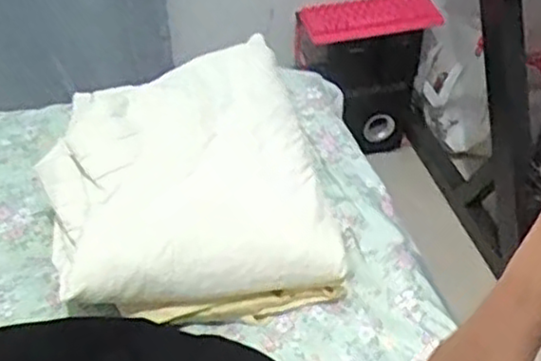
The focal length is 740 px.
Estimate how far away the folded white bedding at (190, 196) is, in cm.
78.2
